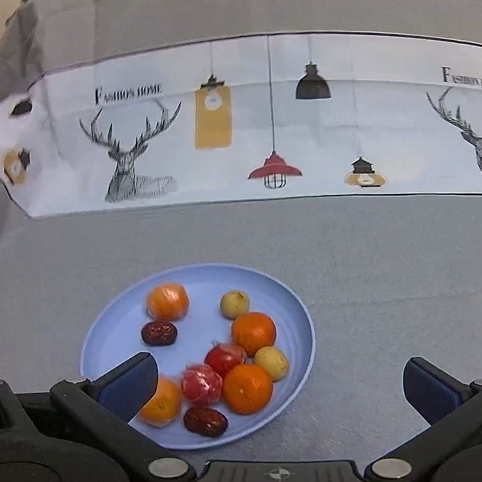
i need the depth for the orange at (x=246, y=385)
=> I'd estimate 258mm.
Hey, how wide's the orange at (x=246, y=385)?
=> roughly 36mm
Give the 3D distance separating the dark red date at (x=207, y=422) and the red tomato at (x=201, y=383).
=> Estimated: 29mm.
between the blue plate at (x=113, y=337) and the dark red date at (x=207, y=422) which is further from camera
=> I think the blue plate.
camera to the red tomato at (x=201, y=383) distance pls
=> That's 260mm.
